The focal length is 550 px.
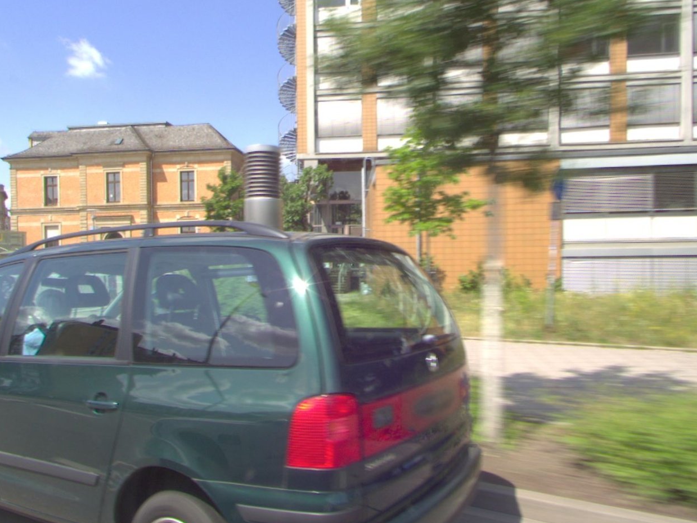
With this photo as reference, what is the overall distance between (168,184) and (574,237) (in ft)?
116

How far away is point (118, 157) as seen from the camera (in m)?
45.5

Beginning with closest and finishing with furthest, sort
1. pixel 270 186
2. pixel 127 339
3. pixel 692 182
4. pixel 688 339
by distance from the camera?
1. pixel 127 339
2. pixel 688 339
3. pixel 270 186
4. pixel 692 182

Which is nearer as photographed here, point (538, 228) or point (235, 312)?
point (235, 312)

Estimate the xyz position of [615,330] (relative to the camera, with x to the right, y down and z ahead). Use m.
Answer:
(4.81, 1.19, 10.09)

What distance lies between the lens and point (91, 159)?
4581 centimetres

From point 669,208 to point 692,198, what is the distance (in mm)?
722

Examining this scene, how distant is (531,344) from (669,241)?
1190 centimetres

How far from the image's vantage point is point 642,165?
61.3ft

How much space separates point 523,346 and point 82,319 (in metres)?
8.06

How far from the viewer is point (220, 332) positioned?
95.2 inches

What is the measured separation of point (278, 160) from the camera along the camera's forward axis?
45.3 ft

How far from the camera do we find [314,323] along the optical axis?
323 centimetres

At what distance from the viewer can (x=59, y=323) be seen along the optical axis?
2.70m

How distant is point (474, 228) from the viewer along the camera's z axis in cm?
1956

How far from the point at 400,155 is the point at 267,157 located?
3.41 meters

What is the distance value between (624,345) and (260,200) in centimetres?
838

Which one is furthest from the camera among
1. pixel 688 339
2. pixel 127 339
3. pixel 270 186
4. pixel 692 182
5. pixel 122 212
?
pixel 122 212

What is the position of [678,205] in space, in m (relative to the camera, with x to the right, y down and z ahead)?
(10.99, -1.77, 18.85)

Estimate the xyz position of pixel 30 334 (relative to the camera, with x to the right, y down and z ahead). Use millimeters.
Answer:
(-1985, 439, 3376)

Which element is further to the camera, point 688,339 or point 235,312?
point 688,339

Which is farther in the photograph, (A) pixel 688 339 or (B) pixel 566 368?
(A) pixel 688 339

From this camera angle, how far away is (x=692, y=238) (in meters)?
18.7
